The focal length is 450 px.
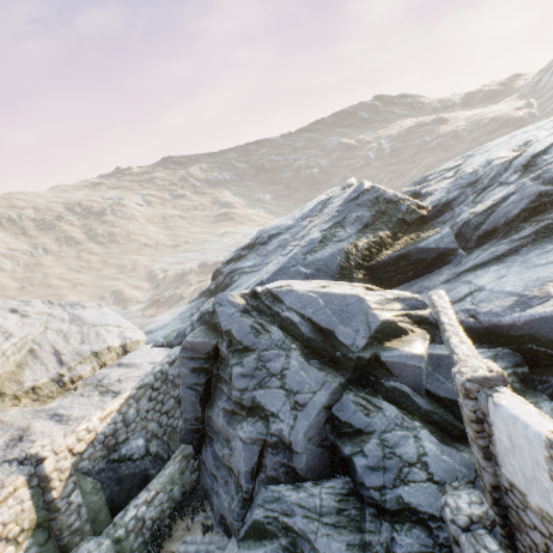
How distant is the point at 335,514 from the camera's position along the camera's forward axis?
9112 millimetres

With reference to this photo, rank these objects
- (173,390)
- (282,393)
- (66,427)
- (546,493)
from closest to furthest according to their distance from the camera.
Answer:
(546,493) < (282,393) < (66,427) < (173,390)

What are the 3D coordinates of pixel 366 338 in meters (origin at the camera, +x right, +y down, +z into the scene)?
(2.12, 1.40, 10.94)

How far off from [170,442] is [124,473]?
2309 mm

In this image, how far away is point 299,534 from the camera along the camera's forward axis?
350 inches

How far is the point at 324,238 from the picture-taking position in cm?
1628

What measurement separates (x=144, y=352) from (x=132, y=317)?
63824mm

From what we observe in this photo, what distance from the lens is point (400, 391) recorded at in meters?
10.4

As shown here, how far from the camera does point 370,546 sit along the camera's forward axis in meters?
8.77

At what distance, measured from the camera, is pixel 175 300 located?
77.2 meters

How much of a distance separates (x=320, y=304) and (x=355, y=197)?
24.0 feet

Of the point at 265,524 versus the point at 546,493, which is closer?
the point at 546,493

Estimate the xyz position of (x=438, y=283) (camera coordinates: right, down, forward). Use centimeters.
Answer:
(535, 15, 1510)

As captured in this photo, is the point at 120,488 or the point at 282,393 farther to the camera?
the point at 120,488

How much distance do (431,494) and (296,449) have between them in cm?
262

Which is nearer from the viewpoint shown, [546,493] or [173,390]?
[546,493]

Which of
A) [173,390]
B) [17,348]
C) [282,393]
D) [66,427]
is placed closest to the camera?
[282,393]

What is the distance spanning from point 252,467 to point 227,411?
1.74 m

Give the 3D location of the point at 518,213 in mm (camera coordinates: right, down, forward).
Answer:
(8161, -2200, 15116)

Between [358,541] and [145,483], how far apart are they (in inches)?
230

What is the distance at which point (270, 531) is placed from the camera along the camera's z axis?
9.29 metres

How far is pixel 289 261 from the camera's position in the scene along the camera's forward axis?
15805 mm

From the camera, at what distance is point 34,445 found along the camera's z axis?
10.0 meters
